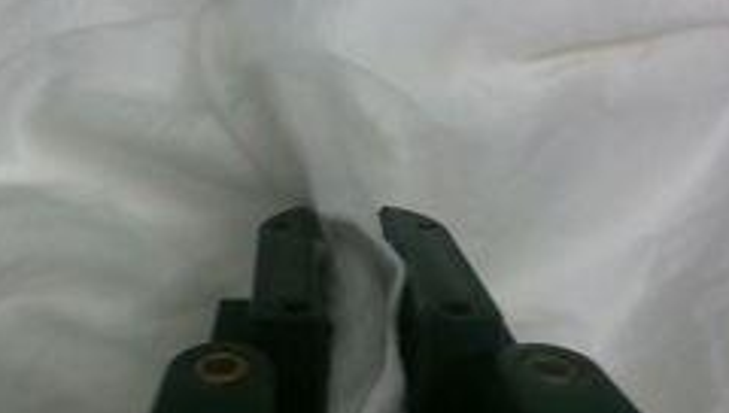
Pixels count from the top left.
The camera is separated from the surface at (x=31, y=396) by 12 cm.
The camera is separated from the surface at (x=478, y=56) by 18 cm.
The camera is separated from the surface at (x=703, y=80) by 19 cm.
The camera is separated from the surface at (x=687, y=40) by 20 cm.
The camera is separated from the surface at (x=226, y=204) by 15 cm.
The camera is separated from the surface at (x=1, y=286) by 13 cm.
